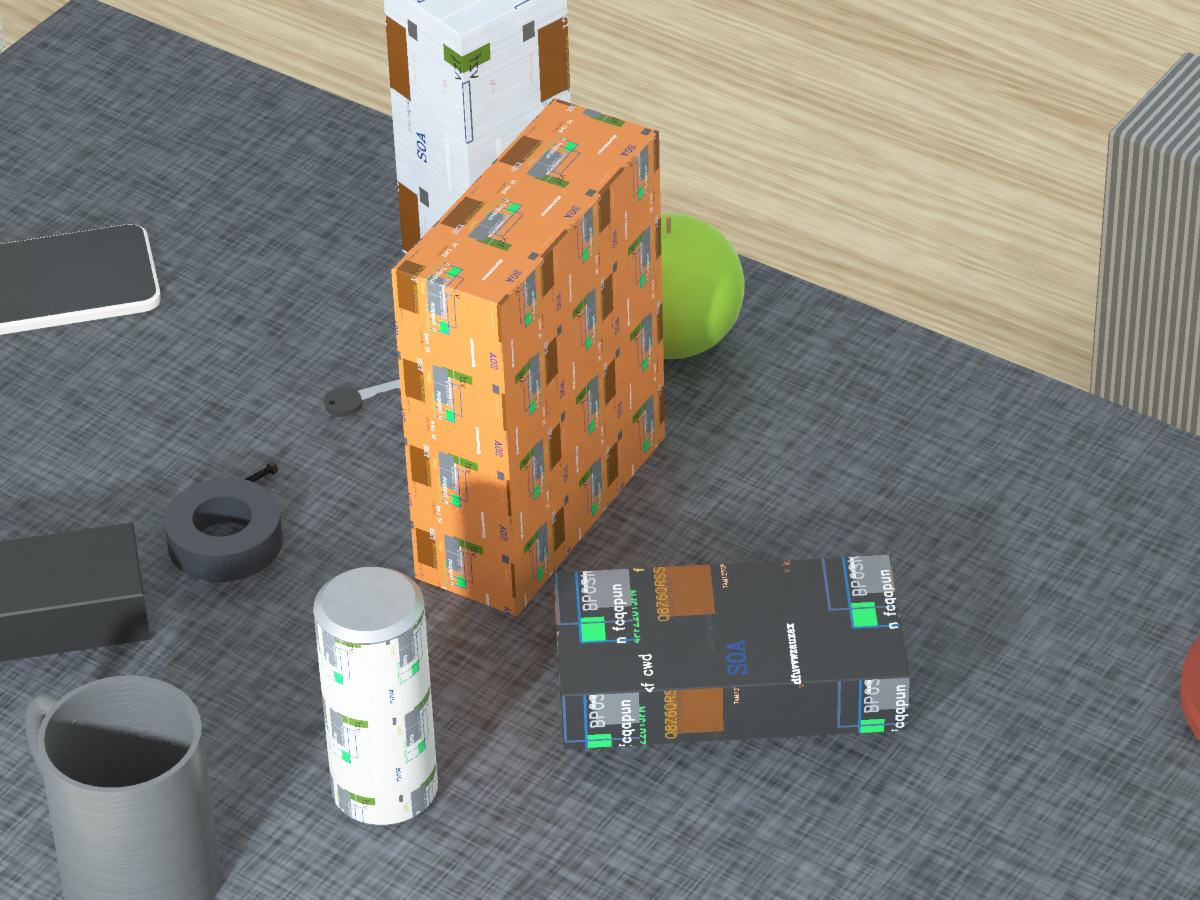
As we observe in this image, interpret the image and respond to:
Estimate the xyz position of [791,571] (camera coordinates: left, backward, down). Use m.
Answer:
(-0.099, -2.041, 0.063)

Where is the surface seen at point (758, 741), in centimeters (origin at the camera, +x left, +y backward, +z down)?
(-8.0, -200.4, 14.8)

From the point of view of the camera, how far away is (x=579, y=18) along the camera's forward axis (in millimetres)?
3970

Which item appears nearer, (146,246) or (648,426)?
(648,426)

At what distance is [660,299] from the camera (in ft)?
6.936

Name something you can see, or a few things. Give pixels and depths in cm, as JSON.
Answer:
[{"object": "can", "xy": [376, 695], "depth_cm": 190.2}, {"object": "box", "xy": [730, 652], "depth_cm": 199.7}]

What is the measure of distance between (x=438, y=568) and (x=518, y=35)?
0.307 m

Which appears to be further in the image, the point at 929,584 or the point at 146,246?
the point at 146,246

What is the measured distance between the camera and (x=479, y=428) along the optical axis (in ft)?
6.564

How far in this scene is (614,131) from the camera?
204.2 centimetres

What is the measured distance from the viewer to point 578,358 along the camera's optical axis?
2042 millimetres

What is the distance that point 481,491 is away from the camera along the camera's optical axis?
6.659ft

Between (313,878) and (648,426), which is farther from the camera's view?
(648,426)

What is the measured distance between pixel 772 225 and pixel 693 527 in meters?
1.608

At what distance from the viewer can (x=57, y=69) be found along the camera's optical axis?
2456mm

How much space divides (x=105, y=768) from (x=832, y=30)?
2.139 m

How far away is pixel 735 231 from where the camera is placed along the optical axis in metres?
3.705

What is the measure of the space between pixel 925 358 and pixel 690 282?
0.147m
